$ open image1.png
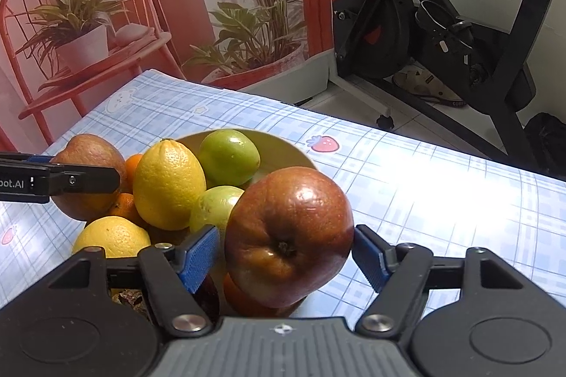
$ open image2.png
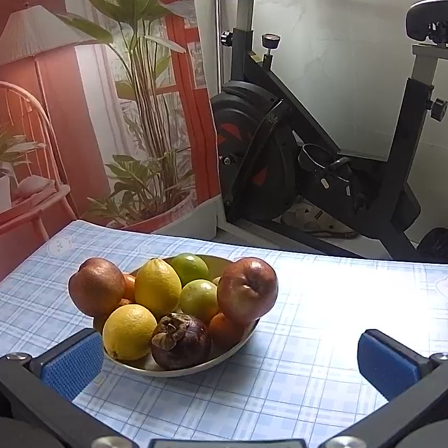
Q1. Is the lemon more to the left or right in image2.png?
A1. left

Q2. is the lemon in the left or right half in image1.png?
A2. left

